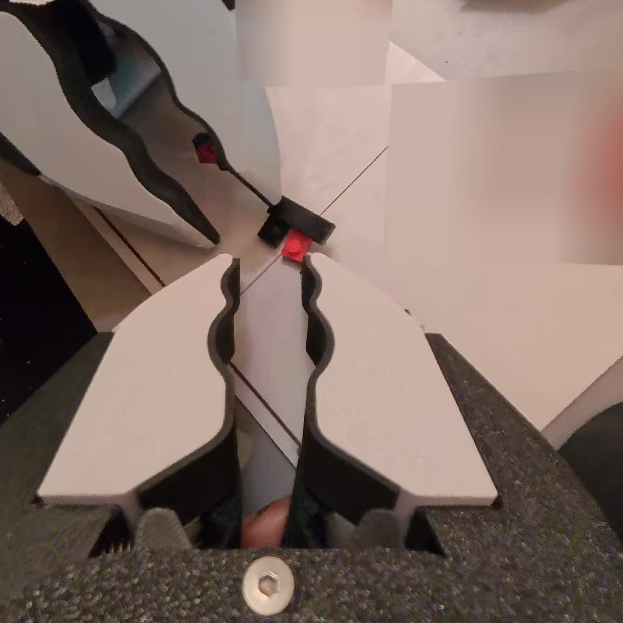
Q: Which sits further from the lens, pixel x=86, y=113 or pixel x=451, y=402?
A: Pixel x=86, y=113.
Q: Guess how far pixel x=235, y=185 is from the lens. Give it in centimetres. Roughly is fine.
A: 16 cm.
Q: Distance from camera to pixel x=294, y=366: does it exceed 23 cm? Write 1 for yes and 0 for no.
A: 0
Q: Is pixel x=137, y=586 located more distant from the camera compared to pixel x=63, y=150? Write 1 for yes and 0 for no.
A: 0
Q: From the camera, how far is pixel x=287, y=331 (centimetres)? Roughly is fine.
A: 15 cm.
